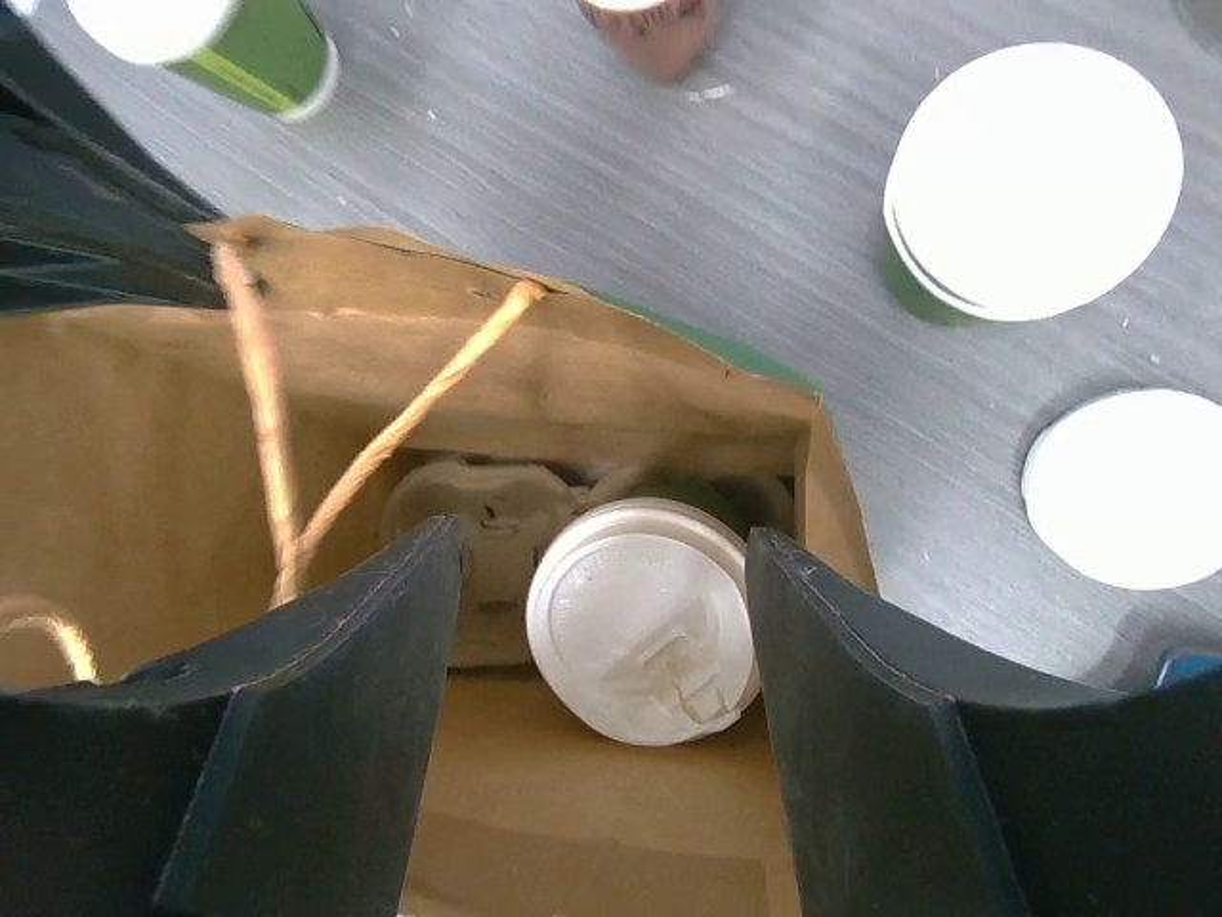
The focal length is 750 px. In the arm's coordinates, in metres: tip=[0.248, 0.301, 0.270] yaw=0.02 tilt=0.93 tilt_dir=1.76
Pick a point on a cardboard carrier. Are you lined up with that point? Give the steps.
Cardboard carrier: at (134, 516)
Spot straight below the gripper: (676, 522)
Error right in the picture ≈ -0.160 m
Error up in the picture ≈ 0.002 m
Picture right, in the arm's axes = (cos(yaw), sin(yaw)) = (cos(0.02), sin(0.02)) = (1.000, 0.020)
Picture up, in the arm's axes = (-sin(yaw), cos(yaw)) = (-0.020, 1.000)
Move = error right · picture right + error up · picture up = -0.160 · (1.000, 0.020) + 0.002 · (-0.020, 1.000) = (-0.160, -0.001) m
Goal = tip + move = (0.248, 0.301) + (-0.160, -0.001) = (0.088, 0.300) m
Distance to move = √((-0.160)² + (-0.001)²) = 0.160 m
Lined up (within 0.02 m)? 0.160 ≥ 0.02, so no
